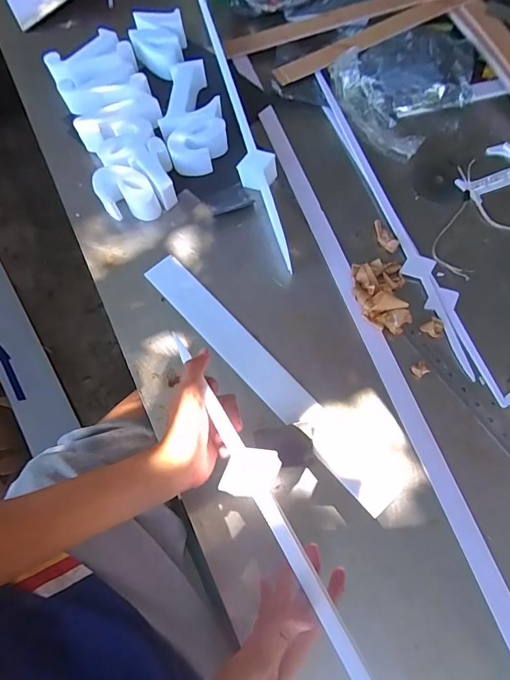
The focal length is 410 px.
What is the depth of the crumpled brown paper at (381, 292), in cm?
55.2
